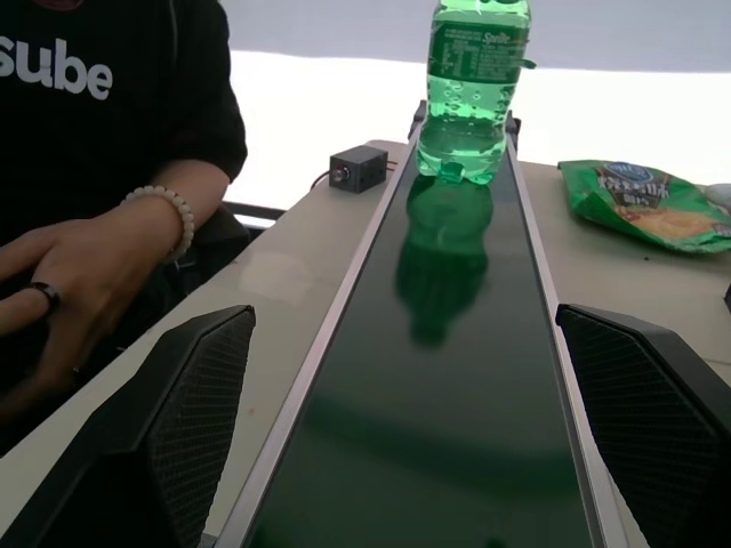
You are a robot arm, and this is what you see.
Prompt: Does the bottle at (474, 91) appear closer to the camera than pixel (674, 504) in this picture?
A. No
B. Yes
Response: A. No

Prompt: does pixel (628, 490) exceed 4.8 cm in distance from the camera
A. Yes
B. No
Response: A. Yes

